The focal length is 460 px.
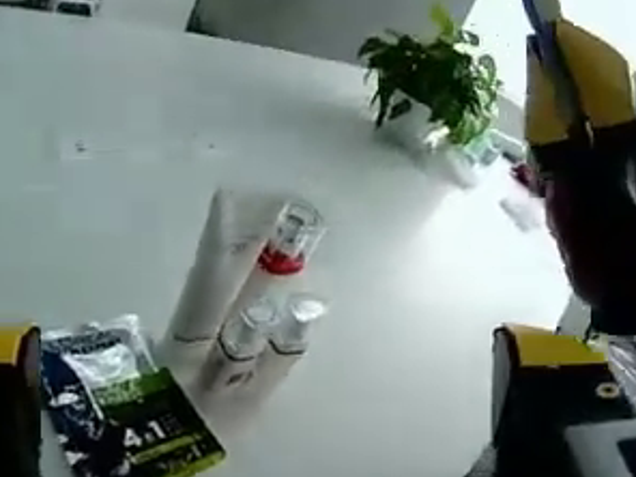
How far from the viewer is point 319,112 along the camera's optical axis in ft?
3.560

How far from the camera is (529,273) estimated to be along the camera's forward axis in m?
0.879

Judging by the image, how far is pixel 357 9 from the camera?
2.711m

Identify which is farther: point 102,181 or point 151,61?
point 151,61

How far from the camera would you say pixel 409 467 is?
40.1cm

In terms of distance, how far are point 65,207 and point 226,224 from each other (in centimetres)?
26.6

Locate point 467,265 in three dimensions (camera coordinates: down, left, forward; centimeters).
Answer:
(5.7, -26.5, 78.4)

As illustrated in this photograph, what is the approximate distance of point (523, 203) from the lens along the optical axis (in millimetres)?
1256

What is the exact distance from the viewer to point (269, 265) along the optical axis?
35.2cm

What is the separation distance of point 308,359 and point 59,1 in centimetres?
178.5

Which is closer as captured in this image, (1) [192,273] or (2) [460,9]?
(1) [192,273]

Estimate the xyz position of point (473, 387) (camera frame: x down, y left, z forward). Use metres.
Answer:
(0.197, -0.196, 0.532)

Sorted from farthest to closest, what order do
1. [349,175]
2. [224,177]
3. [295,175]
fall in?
[349,175]
[295,175]
[224,177]

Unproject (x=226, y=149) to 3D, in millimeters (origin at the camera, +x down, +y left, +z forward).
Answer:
(-146, 151, 728)

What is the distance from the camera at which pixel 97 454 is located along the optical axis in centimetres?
28.1

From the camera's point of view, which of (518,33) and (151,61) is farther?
(518,33)

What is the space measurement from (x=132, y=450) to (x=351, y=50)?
9.512 ft

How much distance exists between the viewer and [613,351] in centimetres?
149.0

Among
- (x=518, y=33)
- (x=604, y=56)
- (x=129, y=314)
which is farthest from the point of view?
(x=518, y=33)

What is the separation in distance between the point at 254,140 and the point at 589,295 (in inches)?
26.76

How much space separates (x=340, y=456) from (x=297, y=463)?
4.4cm

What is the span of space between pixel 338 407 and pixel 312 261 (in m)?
0.222

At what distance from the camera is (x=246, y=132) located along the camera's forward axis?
32.00 inches
